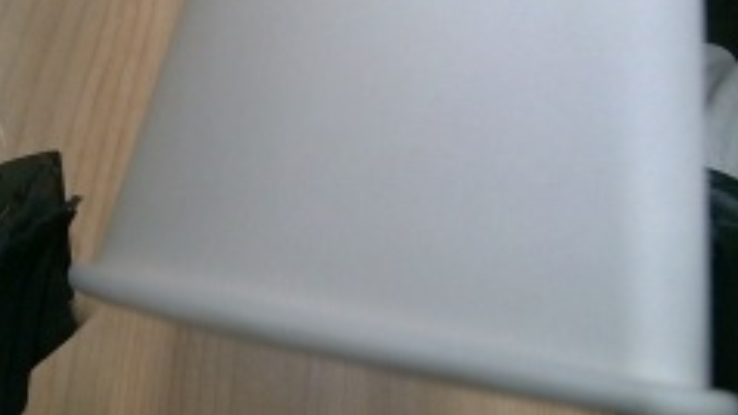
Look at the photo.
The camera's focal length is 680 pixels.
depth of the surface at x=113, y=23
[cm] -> 18.9
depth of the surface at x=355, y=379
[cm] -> 19.3
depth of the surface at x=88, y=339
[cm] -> 15.8
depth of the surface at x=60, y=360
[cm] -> 15.3
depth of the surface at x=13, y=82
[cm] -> 16.8
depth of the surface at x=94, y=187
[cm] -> 17.1
